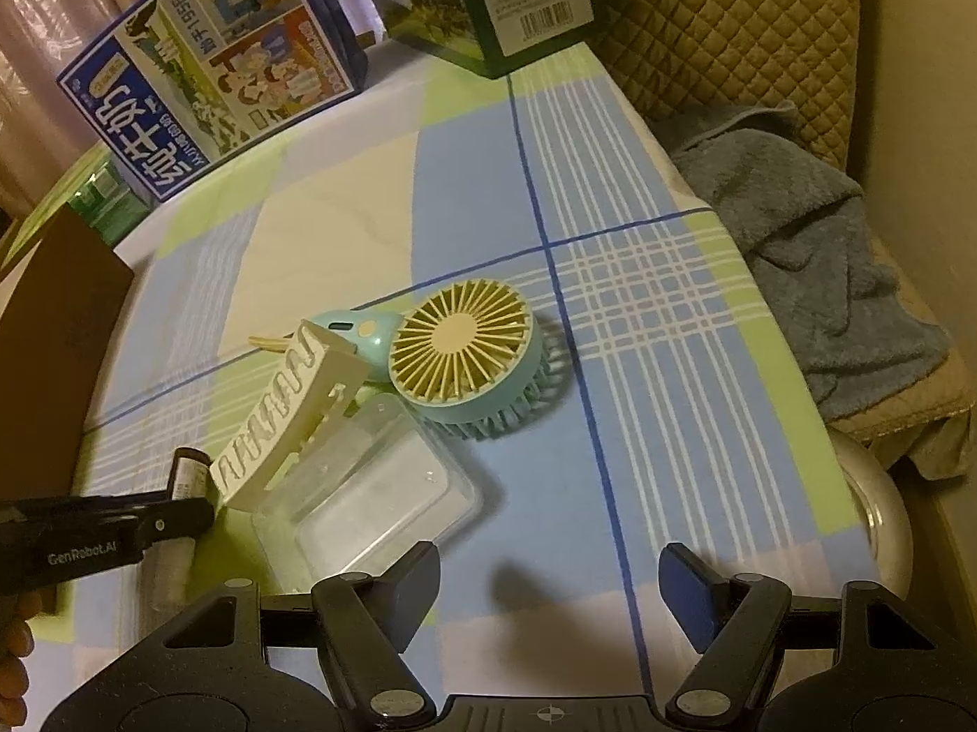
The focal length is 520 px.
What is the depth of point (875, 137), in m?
0.579
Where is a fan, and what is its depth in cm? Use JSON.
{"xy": [467, 362], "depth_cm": 19.5}
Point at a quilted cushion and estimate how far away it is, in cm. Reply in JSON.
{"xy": [708, 25], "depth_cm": 44.5}
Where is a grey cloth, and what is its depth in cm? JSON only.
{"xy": [793, 213], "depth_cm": 48.2}
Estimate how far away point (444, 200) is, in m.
0.291
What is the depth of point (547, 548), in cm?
19.1
